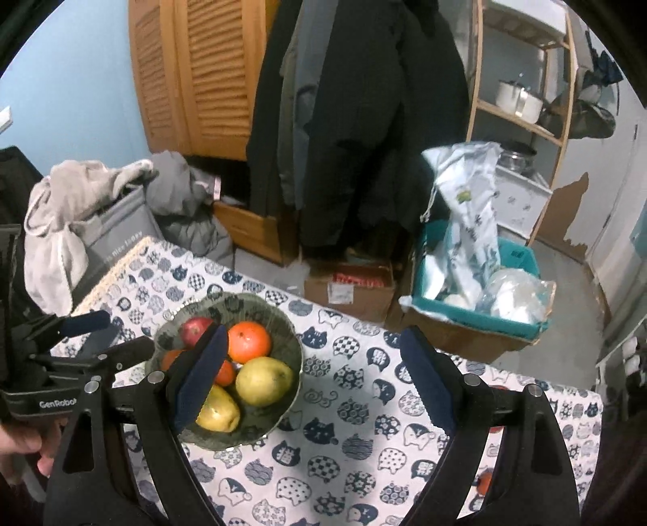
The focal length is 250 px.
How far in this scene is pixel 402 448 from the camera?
0.248 m

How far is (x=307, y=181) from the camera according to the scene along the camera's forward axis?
20.54 inches

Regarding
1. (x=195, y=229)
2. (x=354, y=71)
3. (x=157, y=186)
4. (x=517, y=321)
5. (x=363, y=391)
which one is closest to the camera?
(x=363, y=391)

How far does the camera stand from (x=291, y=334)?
374 millimetres

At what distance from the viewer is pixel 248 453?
25.0 cm

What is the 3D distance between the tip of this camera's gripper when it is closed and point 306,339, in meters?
0.260

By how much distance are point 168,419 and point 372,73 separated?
1.735 ft

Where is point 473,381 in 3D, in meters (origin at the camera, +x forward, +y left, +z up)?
(0.067, -0.057, -0.042)

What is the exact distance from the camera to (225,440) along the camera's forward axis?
242mm

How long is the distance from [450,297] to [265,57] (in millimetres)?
710

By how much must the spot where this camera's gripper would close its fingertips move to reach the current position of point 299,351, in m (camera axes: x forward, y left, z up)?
(0.193, 0.019, -0.085)

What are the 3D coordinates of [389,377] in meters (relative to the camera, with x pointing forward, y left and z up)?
(0.318, -0.110, -0.166)

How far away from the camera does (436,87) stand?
0.380m

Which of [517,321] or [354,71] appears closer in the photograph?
[354,71]

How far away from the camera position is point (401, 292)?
0.617m

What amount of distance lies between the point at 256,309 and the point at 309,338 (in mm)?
103

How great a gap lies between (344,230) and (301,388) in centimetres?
47.5

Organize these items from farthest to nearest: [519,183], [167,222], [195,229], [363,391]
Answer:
[195,229]
[167,222]
[519,183]
[363,391]

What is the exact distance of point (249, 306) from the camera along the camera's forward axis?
41.4 cm

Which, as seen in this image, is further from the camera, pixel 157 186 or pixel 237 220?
pixel 237 220

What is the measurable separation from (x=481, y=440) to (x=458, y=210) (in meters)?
0.452

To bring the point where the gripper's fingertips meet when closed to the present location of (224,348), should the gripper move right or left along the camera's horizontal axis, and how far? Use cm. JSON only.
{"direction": "left", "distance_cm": 4.3}

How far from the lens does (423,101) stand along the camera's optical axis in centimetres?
39.0

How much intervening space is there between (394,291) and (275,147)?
517mm

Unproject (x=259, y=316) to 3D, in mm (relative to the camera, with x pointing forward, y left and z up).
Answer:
(405, 90, -91)

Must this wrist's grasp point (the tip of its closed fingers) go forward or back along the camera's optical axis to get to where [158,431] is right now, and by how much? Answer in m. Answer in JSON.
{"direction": "back", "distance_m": 0.082}

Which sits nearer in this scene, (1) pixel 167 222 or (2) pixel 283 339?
(2) pixel 283 339
